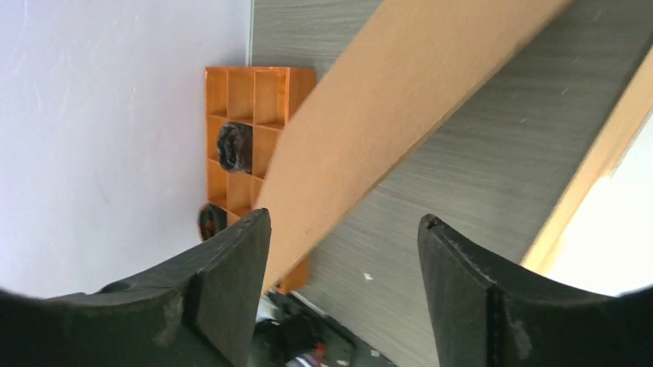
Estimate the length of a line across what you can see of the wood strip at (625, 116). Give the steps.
True span ≈ 2.5 cm
Edge pixels: (613, 109), (640, 126)
Span in the image = √((640 − 613)² + (126 − 109)²) = 32 px
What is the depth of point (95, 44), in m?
0.555
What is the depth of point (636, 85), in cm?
27.4
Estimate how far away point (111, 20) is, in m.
0.561
